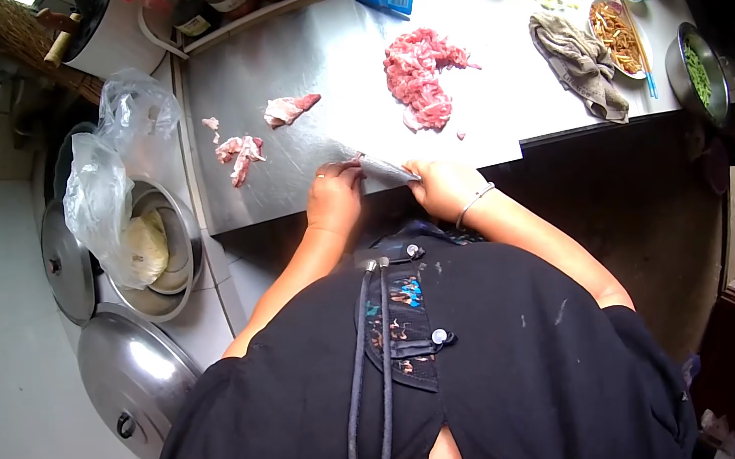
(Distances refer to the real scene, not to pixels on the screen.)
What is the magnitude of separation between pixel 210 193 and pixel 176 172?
0.083 metres

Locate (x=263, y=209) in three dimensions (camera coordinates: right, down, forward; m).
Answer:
(-0.186, -0.035, 0.530)

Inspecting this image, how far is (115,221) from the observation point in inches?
14.60

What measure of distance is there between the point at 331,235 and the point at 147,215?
1.264 feet

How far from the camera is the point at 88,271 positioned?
52.9cm

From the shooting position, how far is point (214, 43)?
0.500 meters

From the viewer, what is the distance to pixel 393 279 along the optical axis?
9.75 inches

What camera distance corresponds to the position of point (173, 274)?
1.754 feet

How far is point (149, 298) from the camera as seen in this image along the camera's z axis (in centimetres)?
49.0

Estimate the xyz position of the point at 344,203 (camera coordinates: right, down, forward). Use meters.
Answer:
(-0.032, -0.036, 0.430)

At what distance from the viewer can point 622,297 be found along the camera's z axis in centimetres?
25.2

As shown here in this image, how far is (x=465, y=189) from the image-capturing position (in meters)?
0.347

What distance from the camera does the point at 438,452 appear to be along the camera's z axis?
0.144m

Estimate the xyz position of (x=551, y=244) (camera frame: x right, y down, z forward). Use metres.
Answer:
(0.202, 0.018, 0.298)
